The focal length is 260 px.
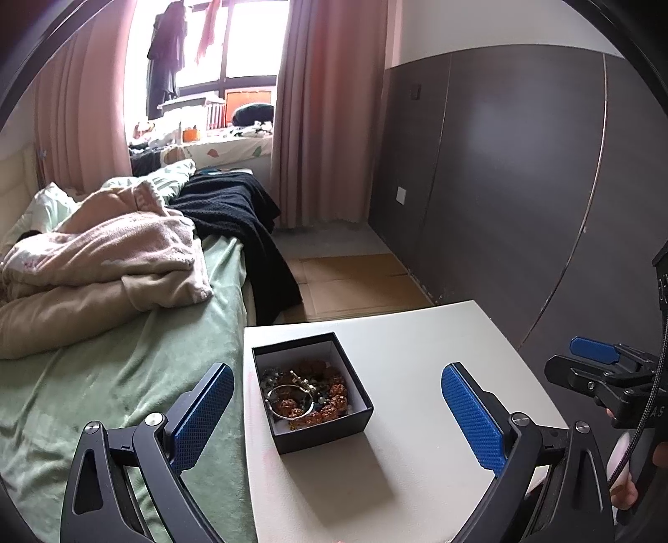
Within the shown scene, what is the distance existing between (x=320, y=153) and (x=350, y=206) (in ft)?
1.382

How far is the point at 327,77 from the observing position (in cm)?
111.1

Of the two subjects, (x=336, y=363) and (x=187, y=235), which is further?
(x=187, y=235)

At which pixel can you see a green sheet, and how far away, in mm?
(125,376), 262 mm

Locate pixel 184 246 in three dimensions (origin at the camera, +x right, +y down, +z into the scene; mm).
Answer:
(-309, -89, 453)

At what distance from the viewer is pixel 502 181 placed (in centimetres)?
67.4

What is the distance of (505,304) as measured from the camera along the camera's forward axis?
2.412 feet

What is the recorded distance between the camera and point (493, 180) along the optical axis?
0.709 meters

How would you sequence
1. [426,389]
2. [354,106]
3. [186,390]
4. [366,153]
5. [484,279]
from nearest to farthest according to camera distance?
[186,390]
[426,389]
[484,279]
[354,106]
[366,153]

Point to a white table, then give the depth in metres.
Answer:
(418, 343), 0.383 metres

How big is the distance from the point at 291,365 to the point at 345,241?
137.6 cm

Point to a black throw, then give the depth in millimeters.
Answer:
(234, 213), 673 millimeters

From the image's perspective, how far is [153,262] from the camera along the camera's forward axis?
0.373 meters

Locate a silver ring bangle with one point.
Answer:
(288, 403)

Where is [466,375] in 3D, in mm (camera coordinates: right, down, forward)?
(54, 35, 93)

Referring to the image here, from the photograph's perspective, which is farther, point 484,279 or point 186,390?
point 484,279

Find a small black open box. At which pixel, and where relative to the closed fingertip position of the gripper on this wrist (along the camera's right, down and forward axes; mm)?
(326, 430), offset (-9, 103, 95)

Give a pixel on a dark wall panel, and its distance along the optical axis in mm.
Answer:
(522,167), 576 mm

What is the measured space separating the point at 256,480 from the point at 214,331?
0.790ft

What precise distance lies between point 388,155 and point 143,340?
5.057 feet

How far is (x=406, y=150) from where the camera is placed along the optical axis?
1.201m

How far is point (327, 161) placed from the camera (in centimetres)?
143.7

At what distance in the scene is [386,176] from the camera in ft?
4.793
